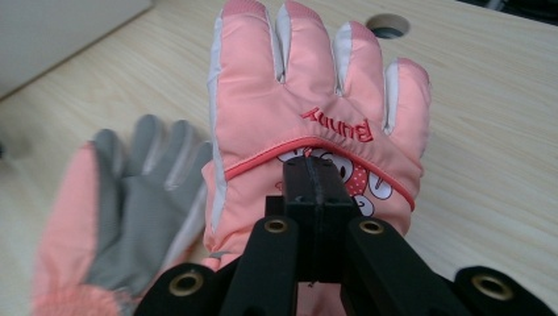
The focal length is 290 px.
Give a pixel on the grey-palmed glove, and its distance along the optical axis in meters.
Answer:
(124, 212), 0.219 m
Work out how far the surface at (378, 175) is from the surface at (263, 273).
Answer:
around 0.077 m
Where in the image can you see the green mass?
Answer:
not in this picture
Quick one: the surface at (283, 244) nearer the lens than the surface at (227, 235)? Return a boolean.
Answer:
true
